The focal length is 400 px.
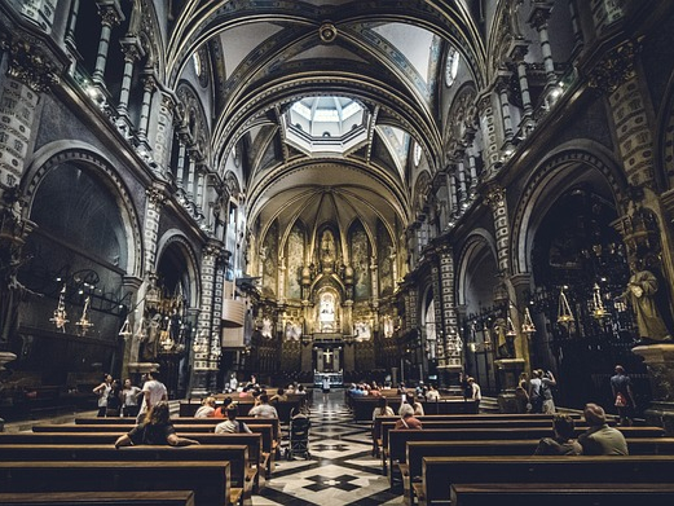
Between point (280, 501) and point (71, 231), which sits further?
point (71, 231)

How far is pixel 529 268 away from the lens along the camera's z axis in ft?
39.5

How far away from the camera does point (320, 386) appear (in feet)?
110

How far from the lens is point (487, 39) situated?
1499cm

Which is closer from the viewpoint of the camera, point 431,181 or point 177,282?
point 177,282

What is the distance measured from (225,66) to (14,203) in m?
16.4

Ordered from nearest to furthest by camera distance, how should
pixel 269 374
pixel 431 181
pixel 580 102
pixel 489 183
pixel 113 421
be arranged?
pixel 113 421 < pixel 580 102 < pixel 489 183 < pixel 431 181 < pixel 269 374

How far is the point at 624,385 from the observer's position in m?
8.38

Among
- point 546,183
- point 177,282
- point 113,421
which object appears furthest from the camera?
point 177,282

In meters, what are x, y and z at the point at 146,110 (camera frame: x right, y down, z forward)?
(-6.53, -4.87, 13.52)

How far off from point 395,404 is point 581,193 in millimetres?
8311

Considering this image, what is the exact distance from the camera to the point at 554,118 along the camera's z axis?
33.0ft

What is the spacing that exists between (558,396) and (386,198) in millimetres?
22972

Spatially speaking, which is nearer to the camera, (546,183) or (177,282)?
(546,183)

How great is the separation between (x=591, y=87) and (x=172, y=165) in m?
15.0

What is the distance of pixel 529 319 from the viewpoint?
11.2 meters

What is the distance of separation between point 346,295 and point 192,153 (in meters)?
23.9

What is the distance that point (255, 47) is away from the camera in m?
20.4

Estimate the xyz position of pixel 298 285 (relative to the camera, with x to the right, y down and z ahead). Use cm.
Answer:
(-384, 317, 3913)

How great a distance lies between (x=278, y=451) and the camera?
26.1 ft

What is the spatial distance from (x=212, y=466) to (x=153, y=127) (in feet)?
44.1

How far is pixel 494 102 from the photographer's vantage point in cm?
1419

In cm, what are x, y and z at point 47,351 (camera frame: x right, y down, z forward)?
(-800, 271, 1078)
